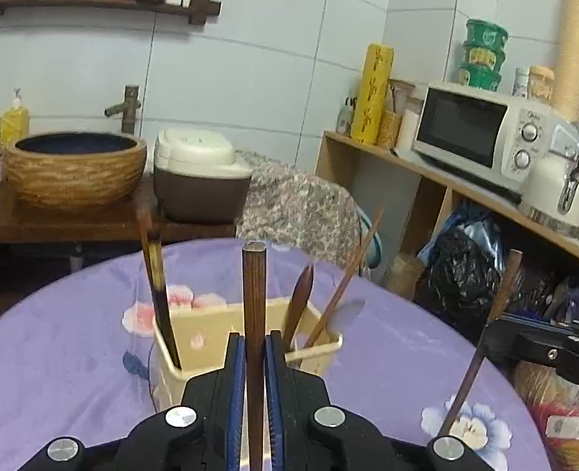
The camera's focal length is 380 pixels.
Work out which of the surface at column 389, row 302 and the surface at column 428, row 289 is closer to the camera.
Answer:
The surface at column 389, row 302.
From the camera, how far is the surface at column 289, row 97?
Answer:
135.3 centimeters.
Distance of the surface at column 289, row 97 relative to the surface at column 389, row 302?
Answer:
93.4 centimeters.
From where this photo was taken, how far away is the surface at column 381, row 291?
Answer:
72.7 centimeters.
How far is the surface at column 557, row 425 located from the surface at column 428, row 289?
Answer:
49.8 centimeters.
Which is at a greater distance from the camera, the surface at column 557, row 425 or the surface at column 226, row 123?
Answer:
The surface at column 226, row 123.
